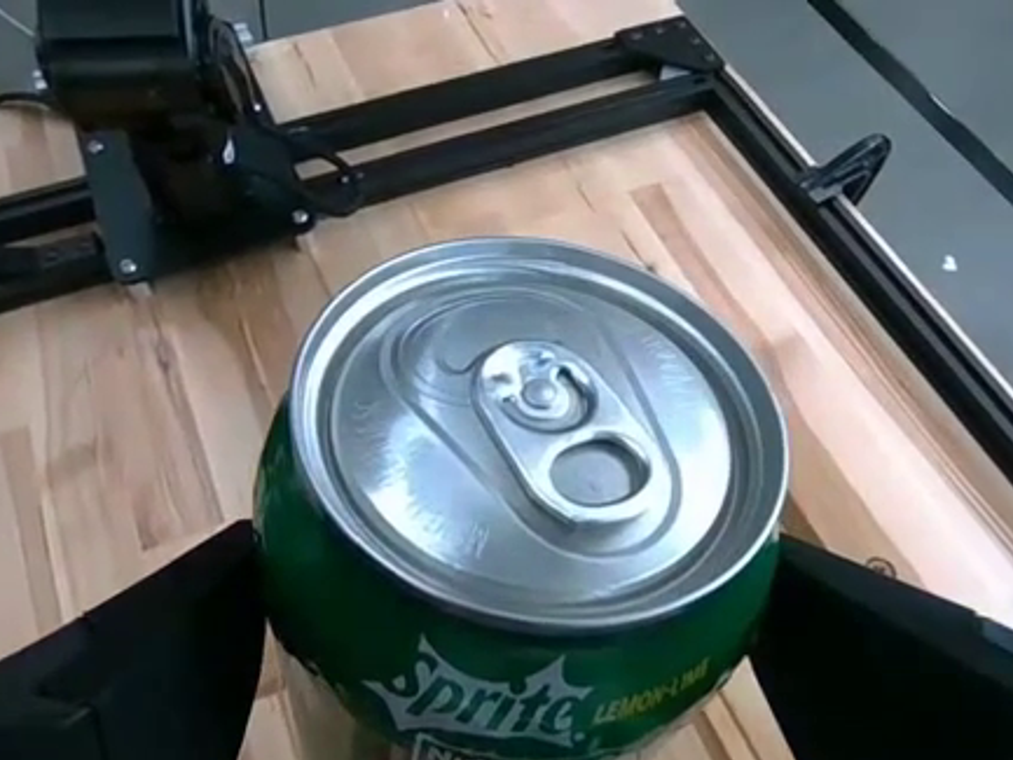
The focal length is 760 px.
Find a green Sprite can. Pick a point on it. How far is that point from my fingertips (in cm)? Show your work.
Where the fingertips would meet: pixel (521, 548), depth ≈ 10.9 cm
Green Sprite can: pixel (529, 515), depth ≈ 7.5 cm
Forward = object depth - fingertip depth = 7.5 - 10.9 = -3.4 cm
Right of the fingertips ≈ -0.2 cm
Down from the fingertips ≈ -0.9 cm
Total distance = √(forward² + right² + down²) = √((-3.4)² + (-0.2)² + (-0.9)²) = 3.5 cm
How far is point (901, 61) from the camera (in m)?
1.883
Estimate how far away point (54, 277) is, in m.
0.452
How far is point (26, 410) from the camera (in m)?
0.423
